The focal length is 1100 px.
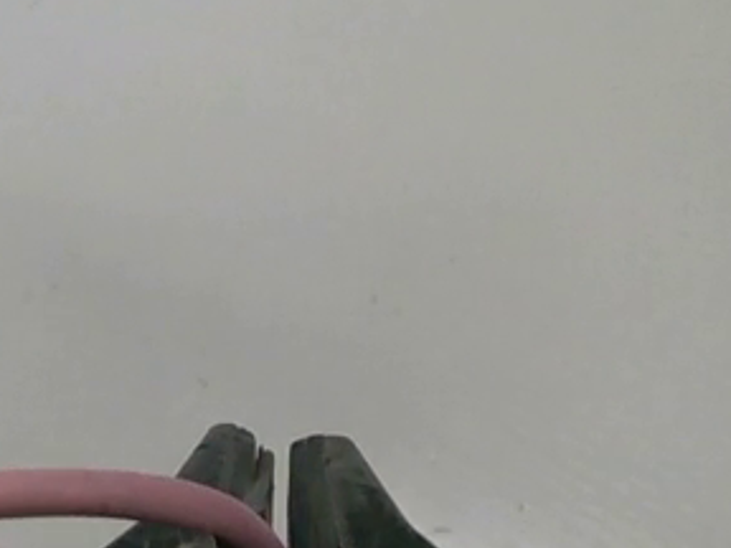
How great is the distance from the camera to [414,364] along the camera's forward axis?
0.365 m

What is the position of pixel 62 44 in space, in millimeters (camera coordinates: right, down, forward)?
(-147, -111, 524)

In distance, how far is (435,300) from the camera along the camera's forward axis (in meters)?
0.375

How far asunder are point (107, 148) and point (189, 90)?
4.3cm

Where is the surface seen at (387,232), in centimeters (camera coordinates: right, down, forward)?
(0.7, -1.5, 39.8)

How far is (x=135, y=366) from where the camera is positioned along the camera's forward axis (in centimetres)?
40.3

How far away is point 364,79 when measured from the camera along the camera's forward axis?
0.443 meters

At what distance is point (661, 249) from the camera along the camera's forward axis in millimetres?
357

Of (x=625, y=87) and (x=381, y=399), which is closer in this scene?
(x=381, y=399)

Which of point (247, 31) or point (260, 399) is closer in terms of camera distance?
point (260, 399)

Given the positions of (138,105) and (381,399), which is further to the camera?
(138,105)

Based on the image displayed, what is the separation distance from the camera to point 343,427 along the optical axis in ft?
1.184

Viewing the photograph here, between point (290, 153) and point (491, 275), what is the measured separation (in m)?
0.106

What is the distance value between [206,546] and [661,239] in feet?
0.937

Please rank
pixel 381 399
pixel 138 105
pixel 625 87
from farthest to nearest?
pixel 138 105 → pixel 625 87 → pixel 381 399

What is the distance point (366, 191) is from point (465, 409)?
10.1 cm

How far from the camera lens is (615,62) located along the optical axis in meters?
0.404

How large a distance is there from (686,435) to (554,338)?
5.2 centimetres

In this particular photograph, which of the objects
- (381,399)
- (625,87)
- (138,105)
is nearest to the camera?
(381,399)

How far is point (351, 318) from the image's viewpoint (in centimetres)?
38.3

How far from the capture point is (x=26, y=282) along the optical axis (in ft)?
1.466

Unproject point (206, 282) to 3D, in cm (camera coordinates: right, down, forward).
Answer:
(-6.1, 0.4, 41.4)

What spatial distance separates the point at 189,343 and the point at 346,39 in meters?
0.147
